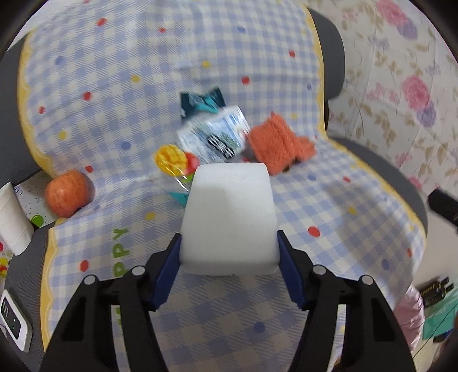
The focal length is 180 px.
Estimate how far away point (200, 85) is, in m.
0.235
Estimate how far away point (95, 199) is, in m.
0.232
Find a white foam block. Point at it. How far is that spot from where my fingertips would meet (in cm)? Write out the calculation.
Where the fingertips would meet: pixel (228, 239), depth: about 13.1 cm
White foam block: pixel (229, 226), depth: about 11.7 cm
Ahead = object depth - fingertip depth = 11.7 - 13.1 = -1.4 cm
Right of the fingertips: about 0.1 cm
Down from the fingertips: about -1.2 cm
Total distance = sqrt(ahead^2 + right^2 + down^2) = sqrt((-1.4)^2 + 0.1^2 + (-1.2)^2) = 1.8 cm
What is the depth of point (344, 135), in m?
0.498
